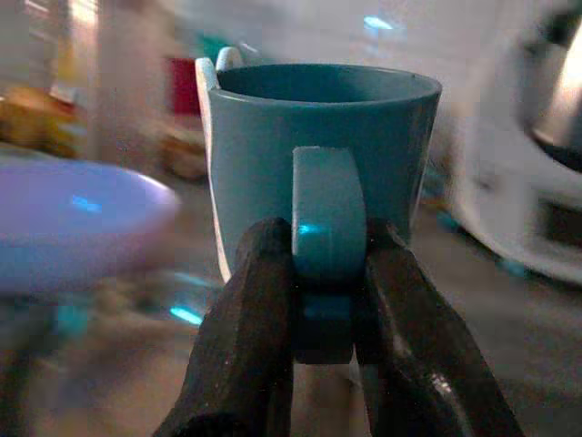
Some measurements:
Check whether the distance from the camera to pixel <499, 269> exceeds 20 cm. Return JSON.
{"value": true}
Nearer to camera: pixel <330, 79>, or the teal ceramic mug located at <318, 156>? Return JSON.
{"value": "teal ceramic mug located at <318, 156>"}
